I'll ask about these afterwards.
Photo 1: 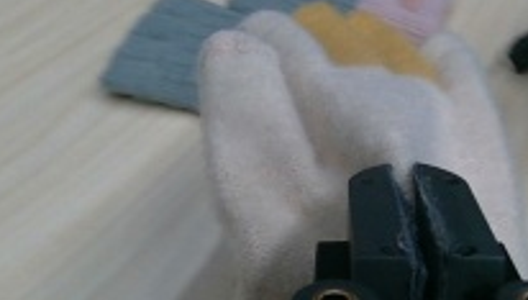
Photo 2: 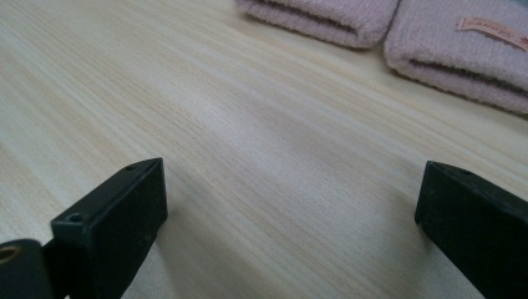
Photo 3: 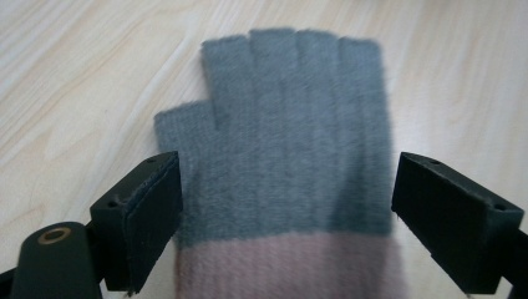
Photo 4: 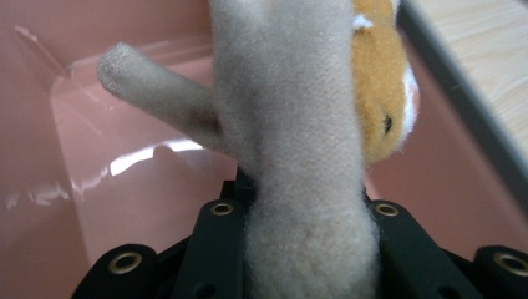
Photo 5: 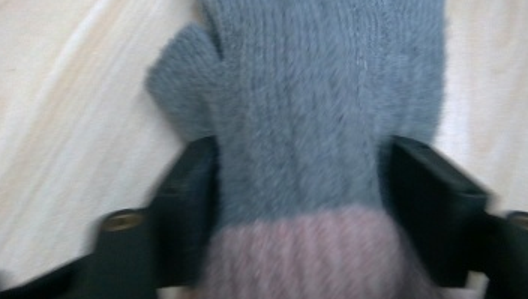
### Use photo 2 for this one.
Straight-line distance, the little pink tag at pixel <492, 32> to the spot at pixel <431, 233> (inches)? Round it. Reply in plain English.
The little pink tag at pixel <492, 32> and the spot at pixel <431, 233> sit about 4 inches from each other.

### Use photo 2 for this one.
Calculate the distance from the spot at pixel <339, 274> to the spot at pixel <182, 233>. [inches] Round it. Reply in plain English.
As the crow flies, the spot at pixel <339, 274> to the spot at pixel <182, 233> is 2 inches.

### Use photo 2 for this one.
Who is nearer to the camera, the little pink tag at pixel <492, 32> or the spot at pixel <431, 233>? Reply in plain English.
Of the little pink tag at pixel <492, 32> and the spot at pixel <431, 233>, nearest the camera position is the spot at pixel <431, 233>.

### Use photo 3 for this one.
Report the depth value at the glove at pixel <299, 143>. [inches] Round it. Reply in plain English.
The glove at pixel <299, 143> sits 5 inches from the camera.

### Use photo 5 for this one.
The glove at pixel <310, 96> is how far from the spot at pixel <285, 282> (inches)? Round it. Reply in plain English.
The glove at pixel <310, 96> lies at a distance from the spot at pixel <285, 282> of about 2 inches.

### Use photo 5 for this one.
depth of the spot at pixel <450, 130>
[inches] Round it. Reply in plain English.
The spot at pixel <450, 130> is at a depth of 5 inches.

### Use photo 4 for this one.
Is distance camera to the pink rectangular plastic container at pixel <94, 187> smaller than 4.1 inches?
no

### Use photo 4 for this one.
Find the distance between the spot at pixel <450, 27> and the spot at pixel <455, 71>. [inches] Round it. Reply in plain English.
The distance separating the spot at pixel <450, 27> and the spot at pixel <455, 71> is roughly 8 inches.

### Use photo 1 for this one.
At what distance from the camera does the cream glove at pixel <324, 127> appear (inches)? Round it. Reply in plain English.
The distance between the lens and the cream glove at pixel <324, 127> is 6 inches.

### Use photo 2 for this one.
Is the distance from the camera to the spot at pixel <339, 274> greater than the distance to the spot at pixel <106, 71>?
no

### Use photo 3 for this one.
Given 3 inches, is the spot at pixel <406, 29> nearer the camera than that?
no

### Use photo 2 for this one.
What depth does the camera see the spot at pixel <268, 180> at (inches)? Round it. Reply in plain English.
The camera is separated from the spot at pixel <268, 180> by 4 inches.

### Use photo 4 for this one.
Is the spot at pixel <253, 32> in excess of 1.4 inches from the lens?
yes

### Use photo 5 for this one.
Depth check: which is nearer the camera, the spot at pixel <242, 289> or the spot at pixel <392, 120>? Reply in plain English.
Comparing the spot at pixel <242, 289> with the spot at pixel <392, 120>, the nearer to the camera is the spot at pixel <242, 289>.

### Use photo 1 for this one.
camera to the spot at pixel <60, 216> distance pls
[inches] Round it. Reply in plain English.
The camera is separated from the spot at pixel <60, 216> by 10 inches.

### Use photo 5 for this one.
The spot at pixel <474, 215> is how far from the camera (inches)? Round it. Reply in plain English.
From where the picture was taken, the spot at pixel <474, 215> is about 3 inches away.

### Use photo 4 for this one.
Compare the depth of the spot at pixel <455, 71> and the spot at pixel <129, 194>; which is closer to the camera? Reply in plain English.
Comparing the spot at pixel <455, 71> with the spot at pixel <129, 194>, the nearer to the camera is the spot at pixel <455, 71>.

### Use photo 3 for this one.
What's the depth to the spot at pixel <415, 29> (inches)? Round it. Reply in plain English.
The camera is separated from the spot at pixel <415, 29> by 7 inches.

